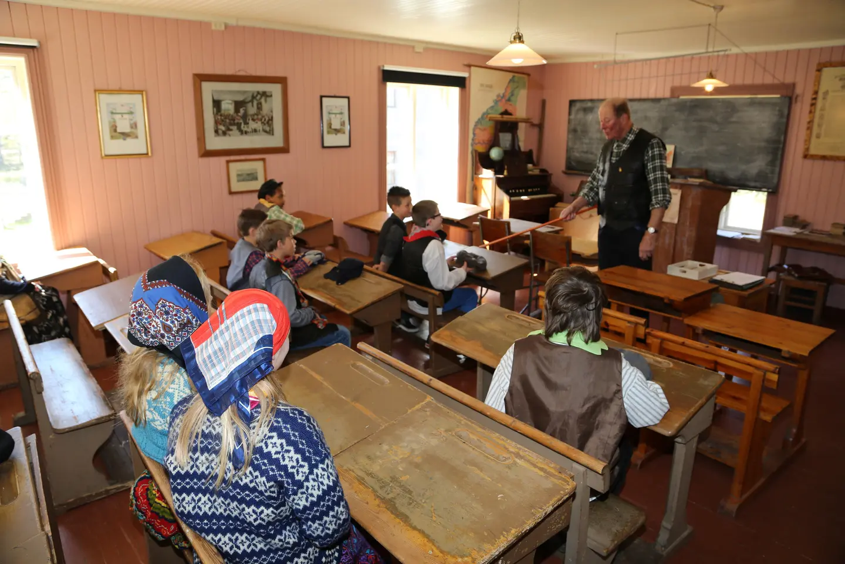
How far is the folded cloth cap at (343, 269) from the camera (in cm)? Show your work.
Edge pixels: (323, 276), (363, 263)
Actual size: about 26.8 cm
Size in pixels = sqrt((363 - 323)^2 + (276 - 263)^2) = 42 px
Focal length: about 570 px
Distance = focal length * actual size / size in pixels = 570 * 26.8 / 42 = 363.7 cm
